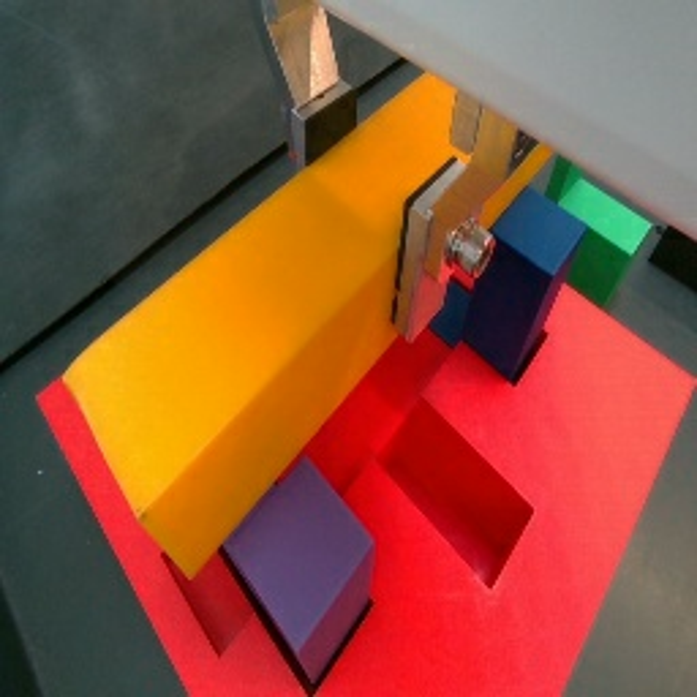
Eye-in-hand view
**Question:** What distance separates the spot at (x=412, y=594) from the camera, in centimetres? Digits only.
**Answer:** 16.6

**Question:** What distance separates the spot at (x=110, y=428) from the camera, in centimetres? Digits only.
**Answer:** 9.2

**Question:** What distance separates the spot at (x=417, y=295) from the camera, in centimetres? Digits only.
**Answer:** 12.2

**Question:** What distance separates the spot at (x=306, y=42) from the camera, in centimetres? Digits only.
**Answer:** 12.3

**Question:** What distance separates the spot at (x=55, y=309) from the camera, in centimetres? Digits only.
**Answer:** 29.1

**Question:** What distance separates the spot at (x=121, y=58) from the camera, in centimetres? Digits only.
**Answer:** 30.6

